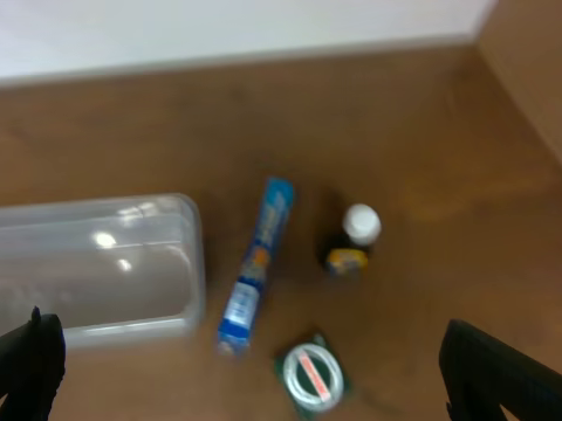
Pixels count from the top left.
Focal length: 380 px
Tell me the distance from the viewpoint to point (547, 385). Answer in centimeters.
6.7 cm

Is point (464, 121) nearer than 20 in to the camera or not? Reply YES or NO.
NO

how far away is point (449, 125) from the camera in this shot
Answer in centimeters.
61.4 cm

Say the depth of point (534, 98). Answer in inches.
24.8 in

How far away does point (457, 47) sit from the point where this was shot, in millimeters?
716 mm

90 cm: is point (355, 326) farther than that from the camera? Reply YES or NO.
NO

